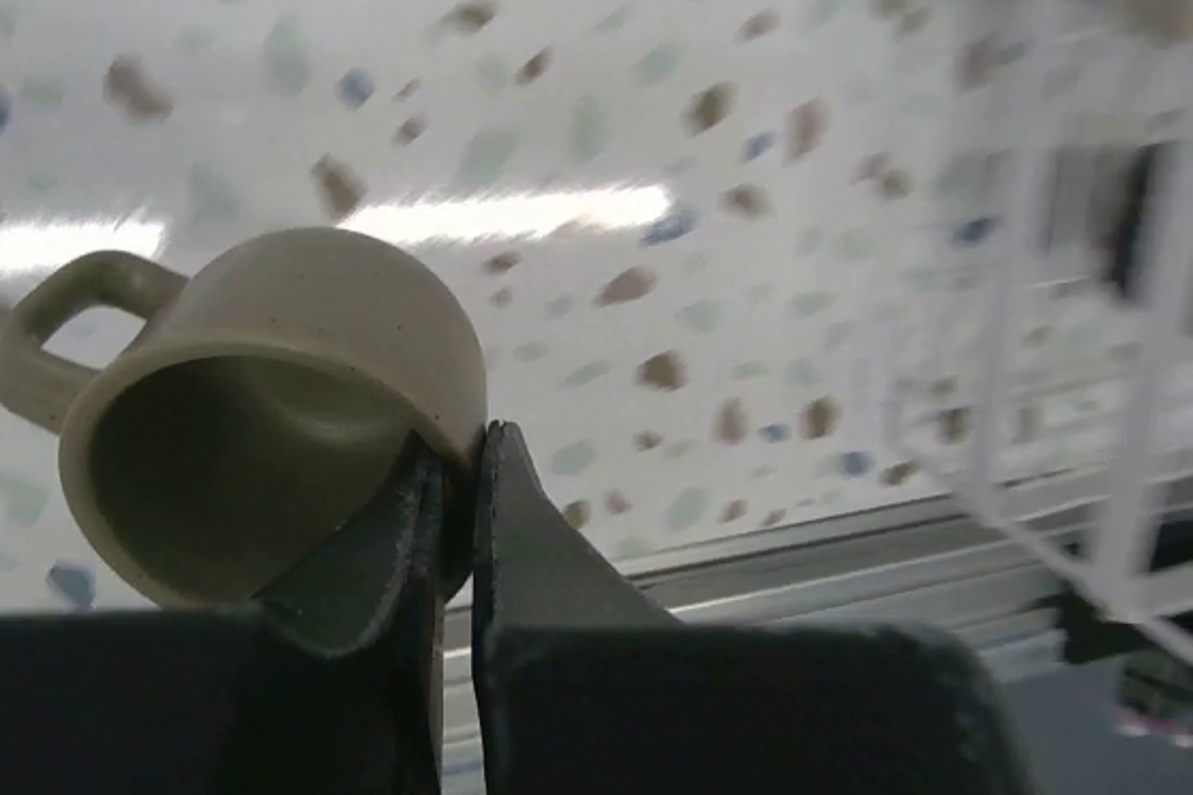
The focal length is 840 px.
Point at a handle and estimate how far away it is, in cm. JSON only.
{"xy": [39, 384], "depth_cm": 13.4}
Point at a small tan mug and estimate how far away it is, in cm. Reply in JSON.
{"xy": [266, 397], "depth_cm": 17.4}
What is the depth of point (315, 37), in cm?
24.4
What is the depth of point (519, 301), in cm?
28.9
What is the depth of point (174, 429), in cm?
15.4
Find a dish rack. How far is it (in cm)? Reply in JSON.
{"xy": [1044, 391], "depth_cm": 37.1}
